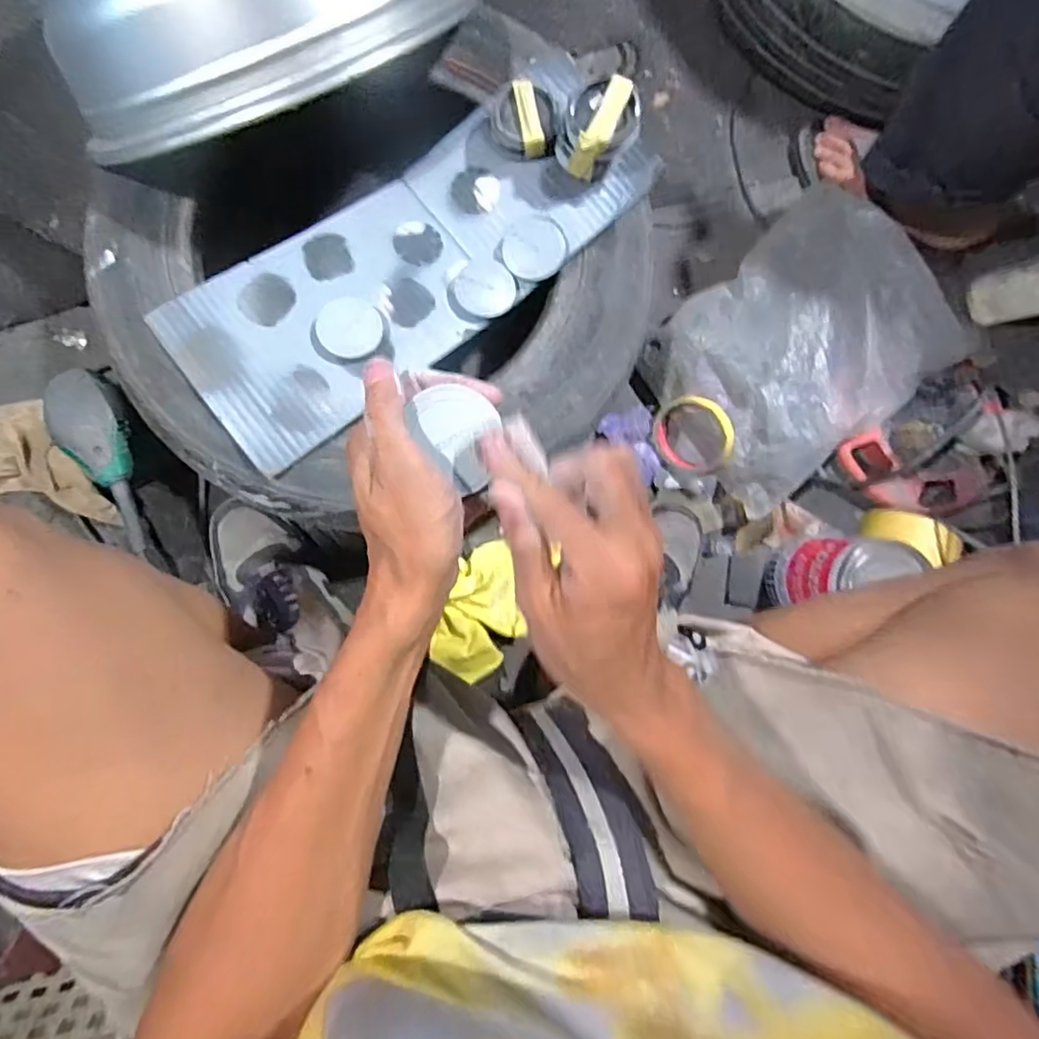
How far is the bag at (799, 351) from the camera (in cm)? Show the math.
Edge pixels: (664, 406), (894, 222)
True span ≈ 33.2 cm
Span in pixels = √((894 − 664)² + (406 − 222)²) = 295 px
Focal length ≈ 630 px
Distance = focal length × true span / span in pixels = 630 × 33.2 / 295 = 70.9 cm
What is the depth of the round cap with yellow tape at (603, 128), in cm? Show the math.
Edge pixels: (634, 83), (560, 167)
True span ≈ 10.0 cm
Span in pixels = √((634 − 560)² + (167 − 83)²) = 112 px
Distance = focal length × true span / span in pixels = 630 × 10.0 / 112 = 56.2 cm
